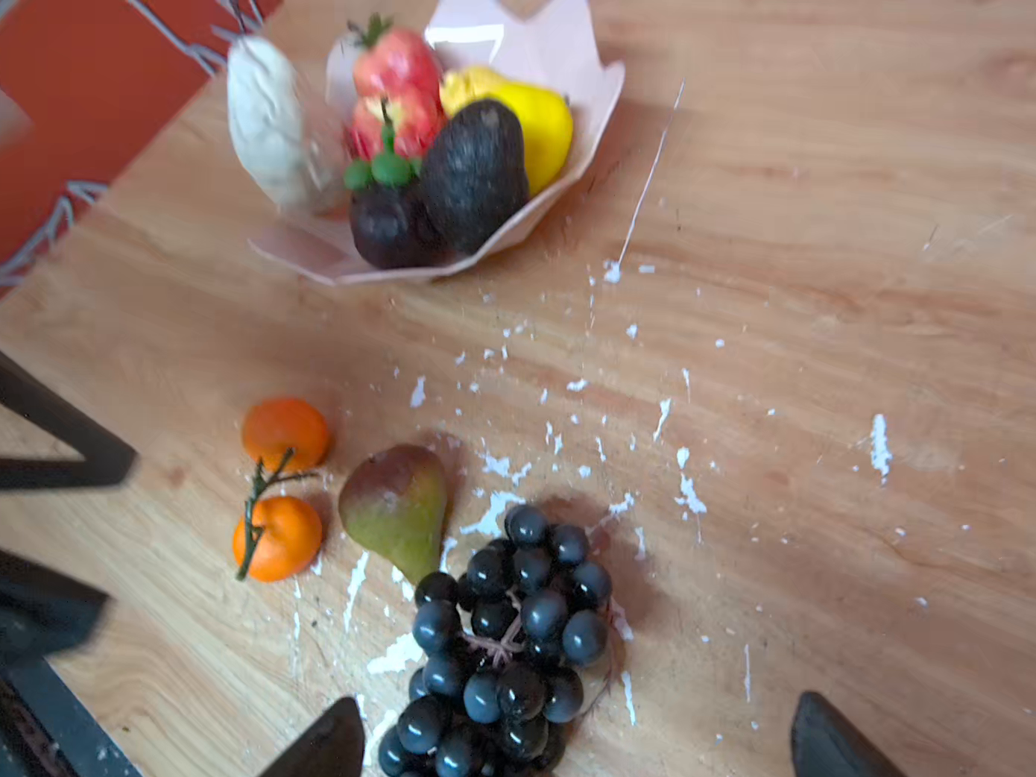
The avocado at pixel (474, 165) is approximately 6cm in width.
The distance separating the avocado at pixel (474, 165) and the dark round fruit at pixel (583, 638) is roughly 21cm.
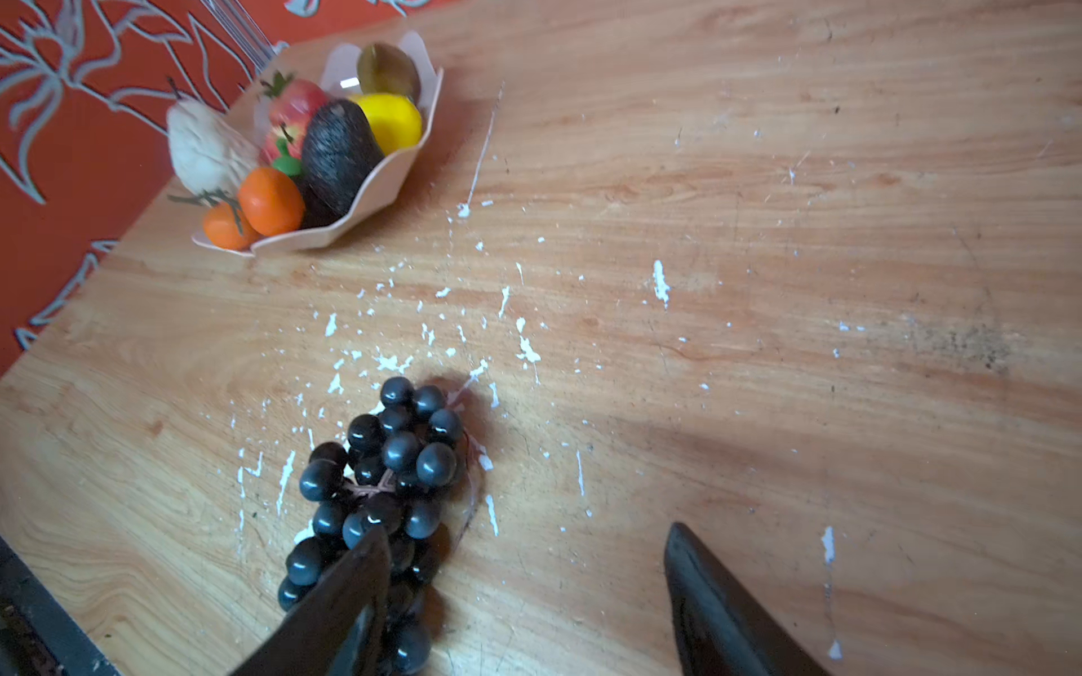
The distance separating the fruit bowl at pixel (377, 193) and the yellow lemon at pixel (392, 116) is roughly 7cm.
